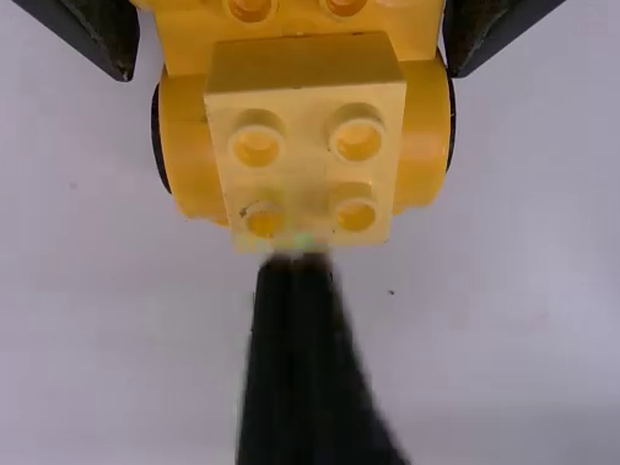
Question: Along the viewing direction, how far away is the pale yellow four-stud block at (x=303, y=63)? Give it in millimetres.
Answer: 78 mm

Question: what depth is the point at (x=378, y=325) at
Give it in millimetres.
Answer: 191 mm

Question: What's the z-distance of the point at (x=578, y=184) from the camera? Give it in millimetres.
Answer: 145 mm

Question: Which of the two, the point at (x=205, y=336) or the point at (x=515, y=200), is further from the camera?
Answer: the point at (x=205, y=336)

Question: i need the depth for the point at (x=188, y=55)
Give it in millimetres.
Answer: 87 mm

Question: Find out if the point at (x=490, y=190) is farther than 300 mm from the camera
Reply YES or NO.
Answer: NO

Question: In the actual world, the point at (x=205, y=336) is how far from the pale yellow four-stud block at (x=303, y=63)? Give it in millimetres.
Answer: 137 mm

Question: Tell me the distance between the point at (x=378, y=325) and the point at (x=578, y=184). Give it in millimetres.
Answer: 87 mm

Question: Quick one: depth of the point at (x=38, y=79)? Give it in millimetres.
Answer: 111 mm

